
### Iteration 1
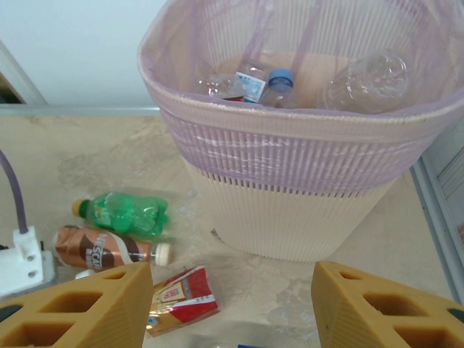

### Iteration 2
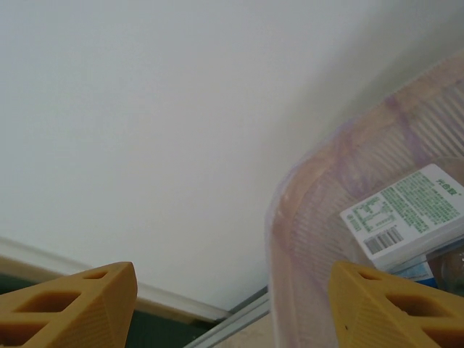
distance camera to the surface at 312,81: 40.5cm.

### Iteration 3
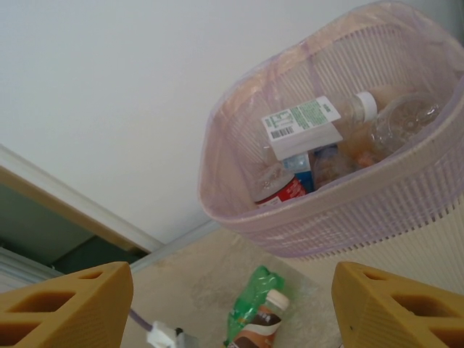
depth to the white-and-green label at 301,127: 36.4cm.
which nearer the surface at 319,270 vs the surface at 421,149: The surface at 421,149.
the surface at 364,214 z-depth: 21.5cm.
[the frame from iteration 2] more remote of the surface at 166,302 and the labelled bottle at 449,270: The surface at 166,302.
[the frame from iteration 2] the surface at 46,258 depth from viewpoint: 64.3cm.

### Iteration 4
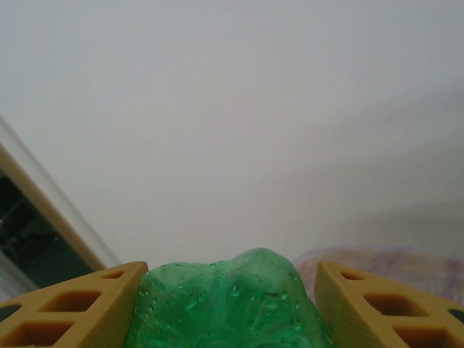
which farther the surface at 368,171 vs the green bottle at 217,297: The surface at 368,171.
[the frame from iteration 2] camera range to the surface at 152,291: 75.0cm.
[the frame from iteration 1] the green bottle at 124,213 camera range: 42.6cm.
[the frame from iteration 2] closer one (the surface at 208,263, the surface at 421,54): The surface at 421,54.
